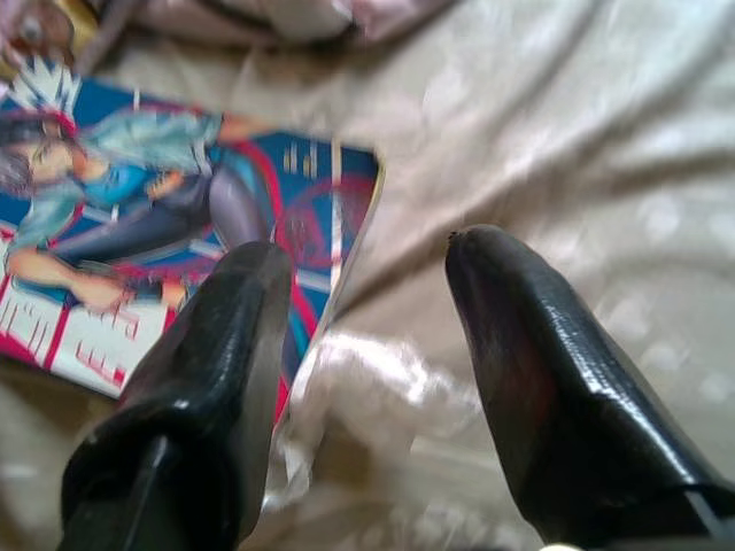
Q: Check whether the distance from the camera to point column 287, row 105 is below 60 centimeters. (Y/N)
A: Y
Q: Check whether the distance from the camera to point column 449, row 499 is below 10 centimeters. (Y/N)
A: N
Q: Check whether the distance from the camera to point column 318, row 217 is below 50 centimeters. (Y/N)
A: Y
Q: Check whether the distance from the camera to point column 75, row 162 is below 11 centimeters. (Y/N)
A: N
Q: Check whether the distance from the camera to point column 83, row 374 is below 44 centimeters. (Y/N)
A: Y
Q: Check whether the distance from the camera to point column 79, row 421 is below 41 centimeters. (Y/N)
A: Y
